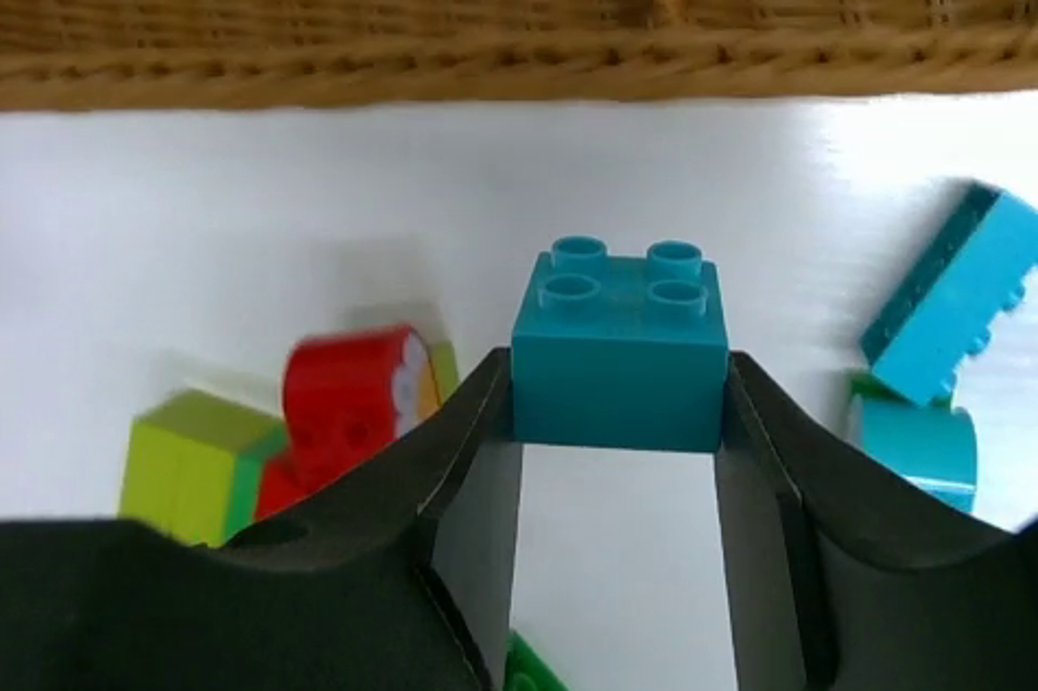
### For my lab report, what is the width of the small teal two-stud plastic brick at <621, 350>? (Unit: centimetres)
3.2 cm

